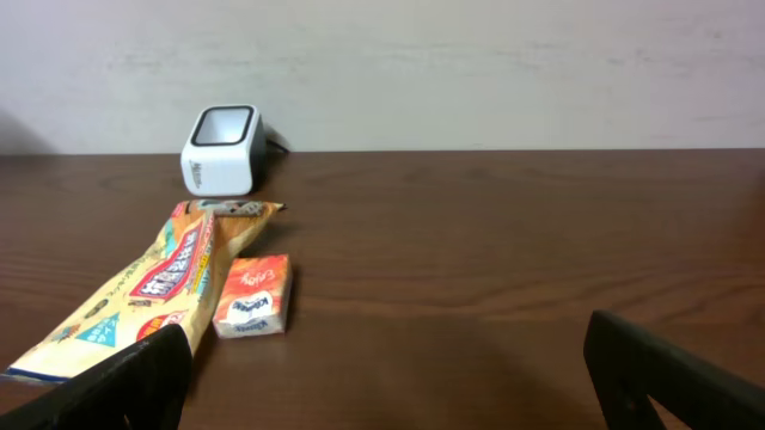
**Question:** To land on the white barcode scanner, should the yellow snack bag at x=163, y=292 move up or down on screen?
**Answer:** Up.

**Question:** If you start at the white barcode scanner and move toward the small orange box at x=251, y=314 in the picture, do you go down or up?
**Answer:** Down.

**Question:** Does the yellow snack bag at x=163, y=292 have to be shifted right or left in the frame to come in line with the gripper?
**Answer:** Right.

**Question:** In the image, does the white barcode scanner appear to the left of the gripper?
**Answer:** Yes.

